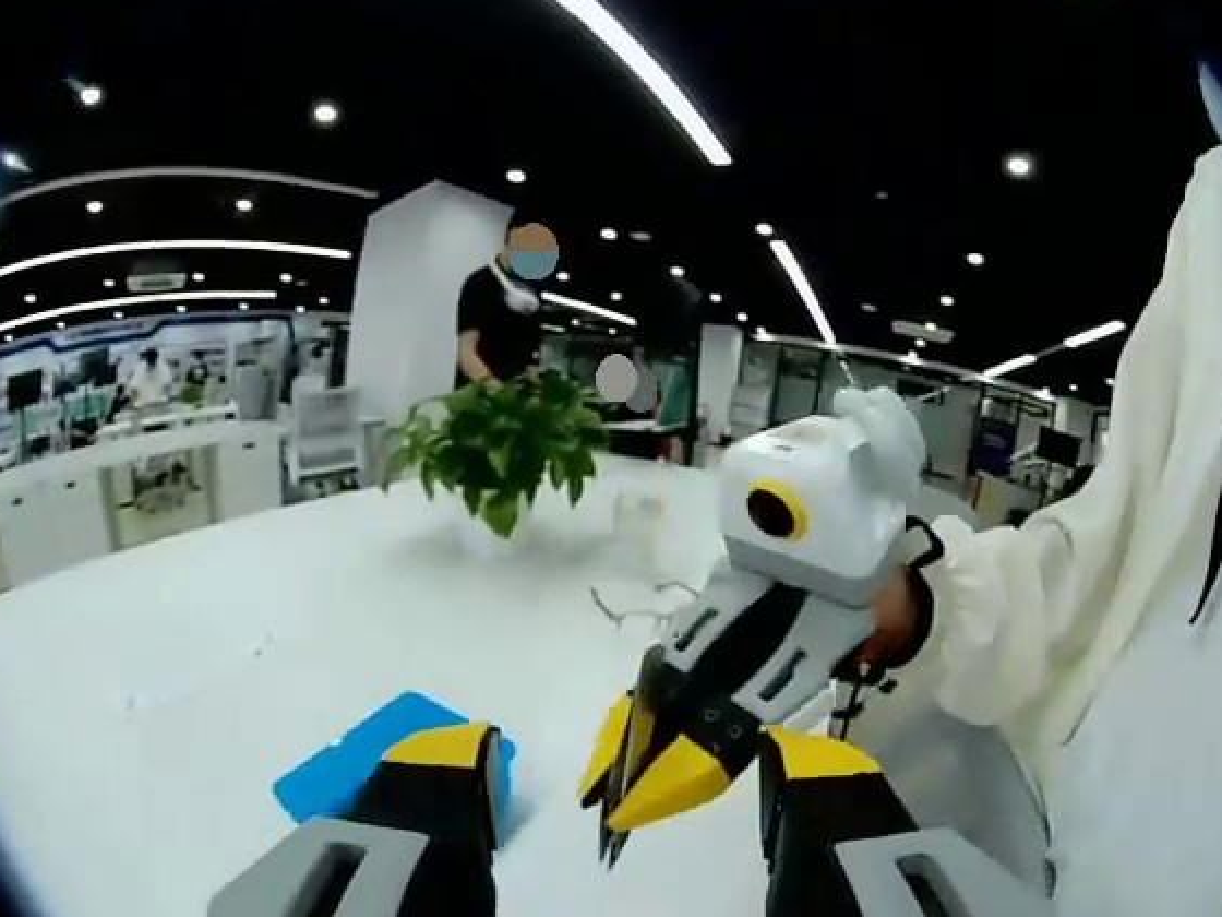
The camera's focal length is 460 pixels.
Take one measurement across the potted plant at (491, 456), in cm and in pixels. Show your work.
Actual size: about 23.9 cm
Endpoints: (467, 509), (529, 376)
Size in the image = sqrt((529 - 467)^2 + (509 - 376)^2) = 147 px
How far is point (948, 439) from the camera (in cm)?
439.4
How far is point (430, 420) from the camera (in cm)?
71.2
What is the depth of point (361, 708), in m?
0.37
